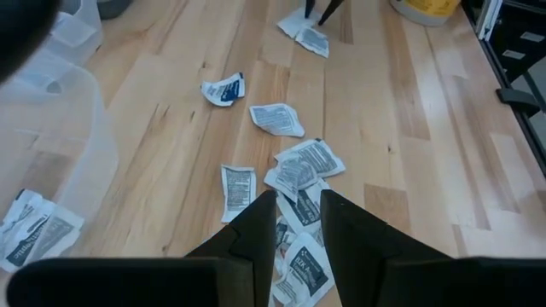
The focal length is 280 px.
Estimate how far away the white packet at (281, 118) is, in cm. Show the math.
Real size: about 4.9 cm
Opposite edges: (252, 117), (298, 120)
Size in the image = sqrt((298 - 252)^2 + (120 - 117)^2) = 46 px
Distance = focal length * real size / size in the image = 280 * 4.9 / 46 = 29.8 cm
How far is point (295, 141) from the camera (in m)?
0.284
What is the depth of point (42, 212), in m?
0.197
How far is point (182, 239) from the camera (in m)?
0.213
